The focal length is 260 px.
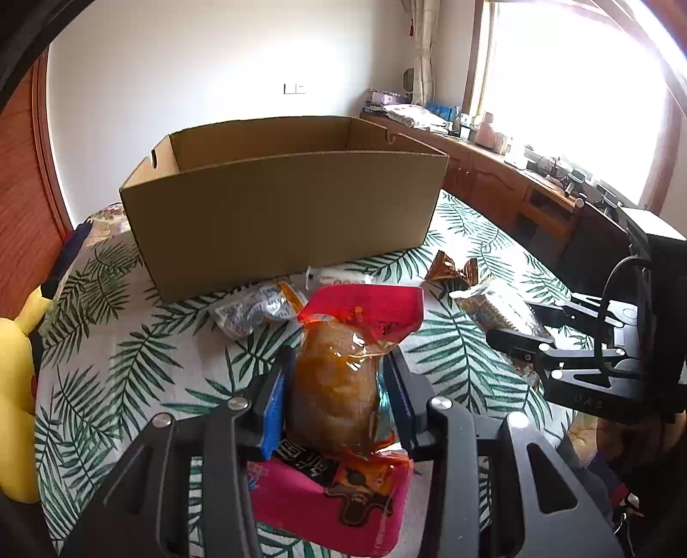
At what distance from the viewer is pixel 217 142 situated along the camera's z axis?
1.053ft

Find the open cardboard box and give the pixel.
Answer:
(284,215)

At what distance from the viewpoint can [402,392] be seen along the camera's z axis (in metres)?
0.08

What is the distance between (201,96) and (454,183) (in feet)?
5.79

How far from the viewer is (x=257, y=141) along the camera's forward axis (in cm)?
34.8

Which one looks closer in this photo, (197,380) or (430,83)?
(197,380)

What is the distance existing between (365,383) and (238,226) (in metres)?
0.16

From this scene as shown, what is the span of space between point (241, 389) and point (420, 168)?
0.25 metres

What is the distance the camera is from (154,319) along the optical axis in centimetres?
19.9

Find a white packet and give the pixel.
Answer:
[335,277]

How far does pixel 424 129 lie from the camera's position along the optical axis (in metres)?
1.43

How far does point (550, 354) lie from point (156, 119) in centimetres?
211.2

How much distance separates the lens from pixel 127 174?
1.31 metres

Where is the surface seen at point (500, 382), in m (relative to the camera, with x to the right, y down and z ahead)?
(0.137, 0.084, 0.187)

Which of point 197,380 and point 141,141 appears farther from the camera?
point 141,141

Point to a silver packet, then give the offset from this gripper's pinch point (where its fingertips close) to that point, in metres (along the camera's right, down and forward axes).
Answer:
(249, 309), offset (-0.074, -0.015, 0.072)

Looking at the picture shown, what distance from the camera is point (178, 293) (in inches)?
8.39

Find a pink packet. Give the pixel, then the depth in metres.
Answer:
[331,507], 0.065 metres

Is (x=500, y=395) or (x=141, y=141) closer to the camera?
(x=500, y=395)

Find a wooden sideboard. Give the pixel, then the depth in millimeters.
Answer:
[515, 189], 1029 millimeters

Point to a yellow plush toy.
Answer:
(17, 386)

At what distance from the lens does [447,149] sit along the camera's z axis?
132.4cm

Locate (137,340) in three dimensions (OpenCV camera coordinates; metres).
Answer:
(-0.182, 0.049, 0.180)
